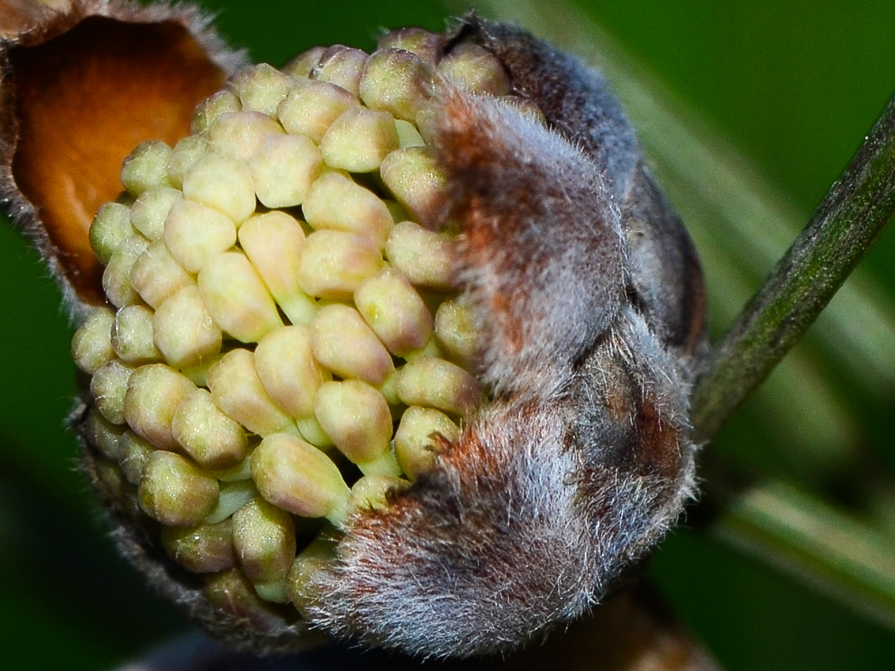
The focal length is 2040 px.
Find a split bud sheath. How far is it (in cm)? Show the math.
Pixel: (394, 347)
Edge pixels: (165, 591), (615, 104)
Span in the image = √((615 − 165)² + (591 − 104)²) = 663 px
Real span ≈ 1.0 cm
Depth = focal length × real span ÷ span in the image = 2040 × 1.0 ÷ 663 = 3.1 cm
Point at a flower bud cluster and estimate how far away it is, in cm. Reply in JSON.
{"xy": [280, 316], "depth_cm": 3.1}
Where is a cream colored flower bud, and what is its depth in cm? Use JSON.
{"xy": [278, 260], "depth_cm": 3.1}
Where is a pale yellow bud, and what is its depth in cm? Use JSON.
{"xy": [264, 543], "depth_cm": 3.1}
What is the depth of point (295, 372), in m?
0.030
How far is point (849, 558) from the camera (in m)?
0.034
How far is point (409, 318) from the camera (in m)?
0.030
